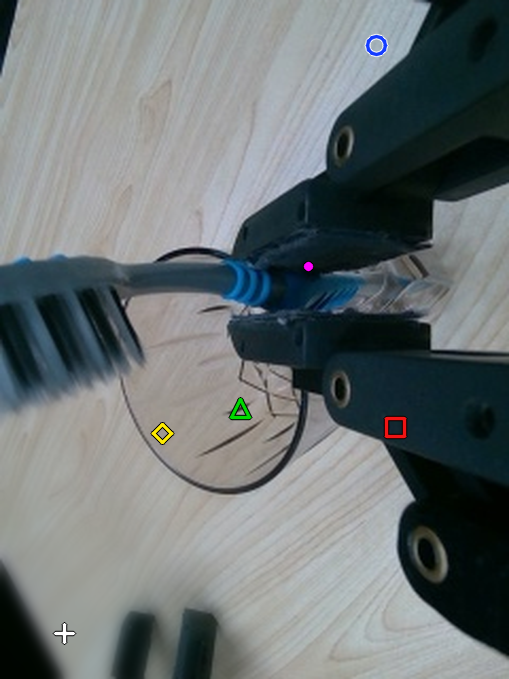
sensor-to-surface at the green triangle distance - 198 millimetres
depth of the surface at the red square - 61 millimetres
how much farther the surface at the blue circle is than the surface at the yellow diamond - 27 millimetres
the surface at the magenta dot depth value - 97 millimetres
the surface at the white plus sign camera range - 437 millimetres
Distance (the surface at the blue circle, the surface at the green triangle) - 165 millimetres
